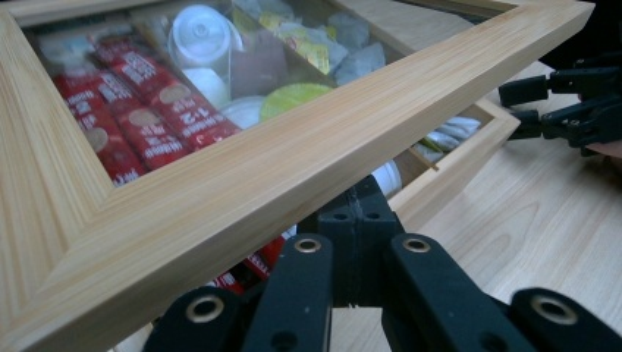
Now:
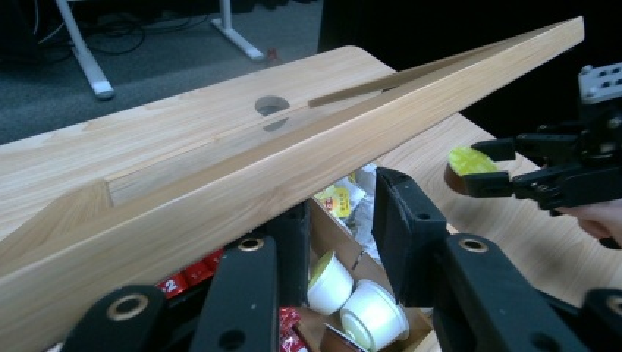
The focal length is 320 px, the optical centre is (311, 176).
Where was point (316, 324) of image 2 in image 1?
hidden
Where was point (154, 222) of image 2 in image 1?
moved
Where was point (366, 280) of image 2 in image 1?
hidden
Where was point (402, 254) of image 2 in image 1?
on the gripper
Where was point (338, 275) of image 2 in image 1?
hidden
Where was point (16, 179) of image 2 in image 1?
out of view
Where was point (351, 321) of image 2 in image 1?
hidden
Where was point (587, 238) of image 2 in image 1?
hidden
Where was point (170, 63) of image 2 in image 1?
hidden
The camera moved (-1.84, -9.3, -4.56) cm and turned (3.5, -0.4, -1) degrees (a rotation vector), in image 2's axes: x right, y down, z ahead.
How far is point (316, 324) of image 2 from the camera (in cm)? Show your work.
In image 1: hidden, so can't triangulate
Estimated depth ≈ 25.6 cm
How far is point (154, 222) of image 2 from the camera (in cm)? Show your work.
In image 1: it moved, so can't triangulate
Estimated depth ≈ 6.2 cm
